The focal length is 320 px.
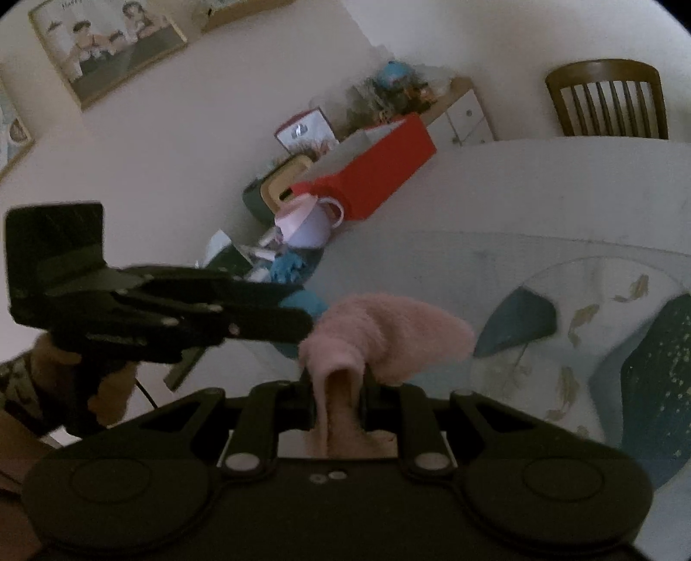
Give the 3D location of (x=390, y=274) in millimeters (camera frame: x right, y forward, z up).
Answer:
(64, 435, 30)

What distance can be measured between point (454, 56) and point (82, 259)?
4.303ft

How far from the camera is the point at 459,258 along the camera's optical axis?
0.38 metres

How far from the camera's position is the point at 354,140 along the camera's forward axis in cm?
76.6

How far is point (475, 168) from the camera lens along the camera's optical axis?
52.0cm

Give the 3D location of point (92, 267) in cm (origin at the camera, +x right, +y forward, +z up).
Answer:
(-18.0, 18.0, 2.1)

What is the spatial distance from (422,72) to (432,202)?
909 mm

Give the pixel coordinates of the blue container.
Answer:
(305, 302)

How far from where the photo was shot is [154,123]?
693 mm

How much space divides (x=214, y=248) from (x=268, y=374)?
0.44 m

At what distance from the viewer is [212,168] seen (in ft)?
2.71

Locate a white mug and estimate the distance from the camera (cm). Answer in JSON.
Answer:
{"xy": [315, 225], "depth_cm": 57.3}

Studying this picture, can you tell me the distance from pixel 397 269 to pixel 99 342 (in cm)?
37.3

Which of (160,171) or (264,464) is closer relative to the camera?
(264,464)

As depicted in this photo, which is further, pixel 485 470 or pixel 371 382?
pixel 371 382

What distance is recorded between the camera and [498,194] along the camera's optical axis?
1.406 ft

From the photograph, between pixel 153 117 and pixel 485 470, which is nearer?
pixel 485 470

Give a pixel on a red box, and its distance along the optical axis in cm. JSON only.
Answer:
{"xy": [385, 160], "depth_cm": 59.1}

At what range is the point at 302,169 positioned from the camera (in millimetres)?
785

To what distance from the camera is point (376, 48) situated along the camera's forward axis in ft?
3.46
